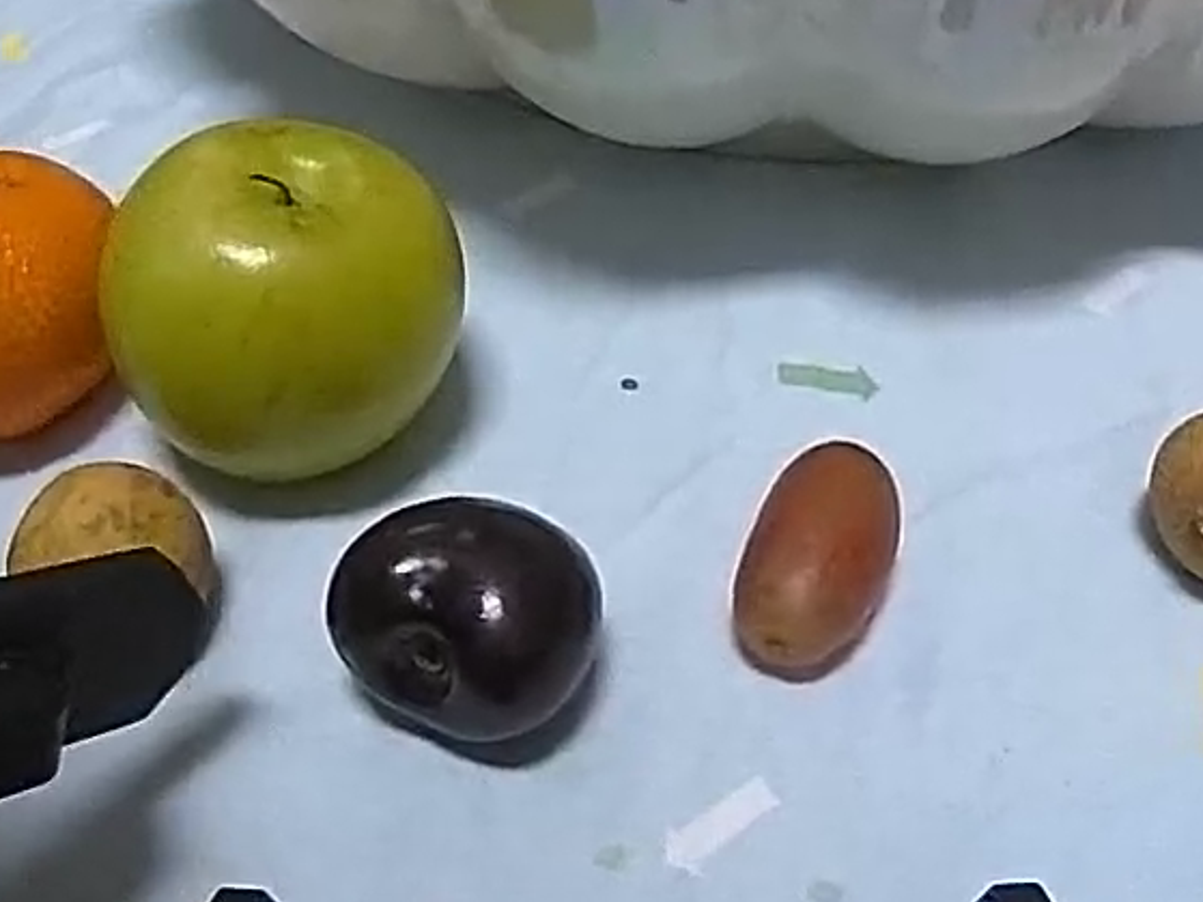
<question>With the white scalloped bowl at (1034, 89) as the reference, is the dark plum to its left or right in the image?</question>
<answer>left</answer>
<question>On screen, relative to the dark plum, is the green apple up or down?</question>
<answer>up</answer>
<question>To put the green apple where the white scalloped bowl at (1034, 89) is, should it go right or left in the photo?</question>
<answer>right</answer>
